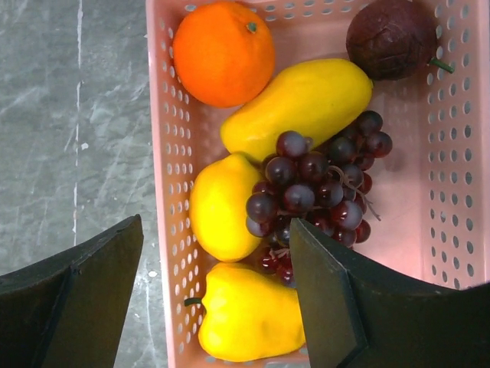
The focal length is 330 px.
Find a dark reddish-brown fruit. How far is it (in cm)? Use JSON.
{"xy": [393, 44], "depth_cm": 22.6}
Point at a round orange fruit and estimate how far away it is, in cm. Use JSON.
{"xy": [223, 47], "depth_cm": 21.8}
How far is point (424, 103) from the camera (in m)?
0.263
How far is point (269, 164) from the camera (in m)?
0.221
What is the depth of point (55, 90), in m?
0.330
